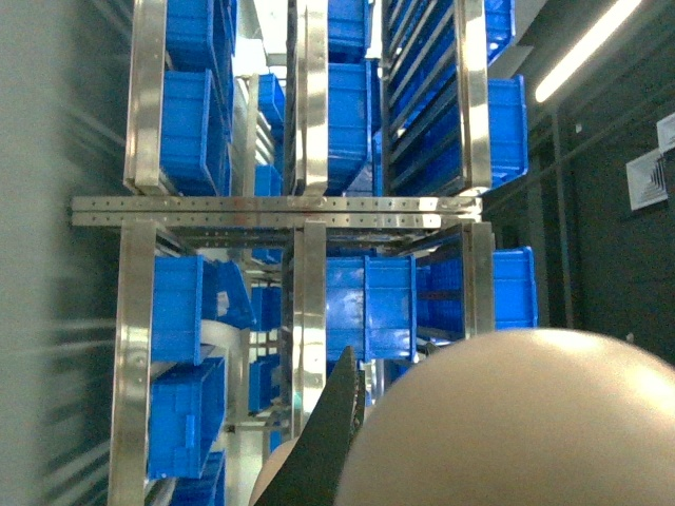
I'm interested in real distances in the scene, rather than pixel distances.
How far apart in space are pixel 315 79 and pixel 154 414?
4.150ft

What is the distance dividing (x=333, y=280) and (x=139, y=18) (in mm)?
1075

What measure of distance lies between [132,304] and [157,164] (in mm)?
461

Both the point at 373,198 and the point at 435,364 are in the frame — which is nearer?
the point at 435,364

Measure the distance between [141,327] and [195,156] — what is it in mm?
591

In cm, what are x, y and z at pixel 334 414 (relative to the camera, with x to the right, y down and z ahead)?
(-0.2, 3.0, 8.2)

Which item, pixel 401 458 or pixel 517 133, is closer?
pixel 401 458

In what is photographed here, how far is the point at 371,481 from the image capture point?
0.060 meters

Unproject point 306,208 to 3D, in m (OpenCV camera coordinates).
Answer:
(-0.140, -0.194, 1.512)

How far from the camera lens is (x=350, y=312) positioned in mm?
1447

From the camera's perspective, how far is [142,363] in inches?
52.68

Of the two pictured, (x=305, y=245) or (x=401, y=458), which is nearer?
(x=401, y=458)

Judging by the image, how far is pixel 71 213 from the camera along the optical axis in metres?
1.557

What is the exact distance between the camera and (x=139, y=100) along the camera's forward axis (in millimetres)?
1385

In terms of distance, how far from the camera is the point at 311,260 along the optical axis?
142.6 centimetres

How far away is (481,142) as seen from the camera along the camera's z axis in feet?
4.735

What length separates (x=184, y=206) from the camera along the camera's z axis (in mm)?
1492

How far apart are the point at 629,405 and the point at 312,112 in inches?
57.87

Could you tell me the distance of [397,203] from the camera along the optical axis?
1554mm

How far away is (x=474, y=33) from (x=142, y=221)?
1.331 metres

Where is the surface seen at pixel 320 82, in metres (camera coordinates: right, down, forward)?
(-0.087, -0.615, 1.436)
